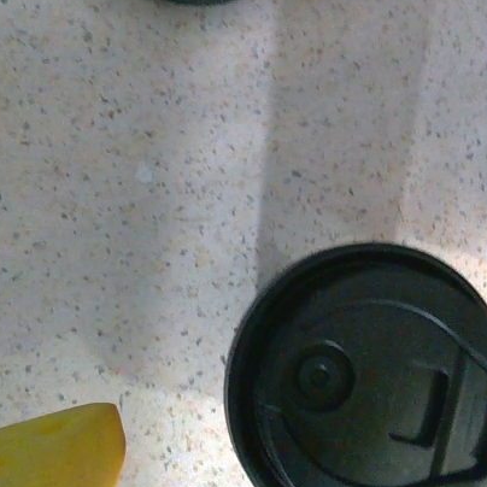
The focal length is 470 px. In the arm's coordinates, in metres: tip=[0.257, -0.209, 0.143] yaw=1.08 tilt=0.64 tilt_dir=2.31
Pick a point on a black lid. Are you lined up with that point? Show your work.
Black lid: at (370, 388)
Going straight down, the gripper lands at: (286, 405)
Error right in the picture ≈ 0.022 m
Error up in the picture ≈ 0.004 m
Picture right, in the arm's axes = (cos(yaw), sin(yaw)) = (cos(1.08), sin(1.08)) = (0.471, 0.882)
Picture up, in the arm's axes = (-sin(yaw), cos(yaw)) = (-0.882, 0.471)
Move = error right · picture right + error up · picture up = 0.022 · (0.471, 0.882) + 0.004 · (-0.882, 0.471) = (0.007, 0.021) m
Goal = tip + move = (0.257, -0.209) + (0.007, 0.021) = (0.264, -0.188) m
Distance to move = √(0.007² + 0.021²) = 0.022 m
Lined up (within 0.02 m)? 0.022 ≥ 0.02, so no
